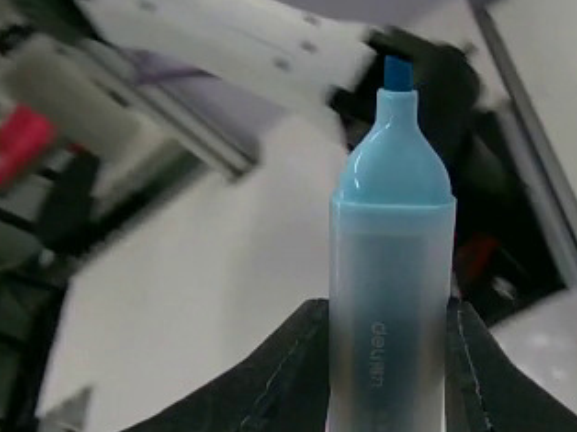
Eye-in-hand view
camera to the point at [39, 155] distance pls
Report lengths in millimetres. A rough figure will do. Answer: 1360 mm
camera to the point at [381, 146] distance pls
Report lengths in millimetres. A rough figure will do. Answer: 129 mm
camera to the point at [475, 282] distance pls
Report lengths in millimetres. A rough figure will do. Answer: 470 mm
camera to the point at [48, 263] distance pls
Report lengths in millimetres. A rough figure will do. Answer: 2808 mm
camera to the point at [401, 258] distance pls
Report lengths in millimetres. A rough figure will do. Answer: 130 mm
camera to the point at [135, 234] distance pls
Report lengths in millimetres. A rough figure will do. Answer: 917 mm
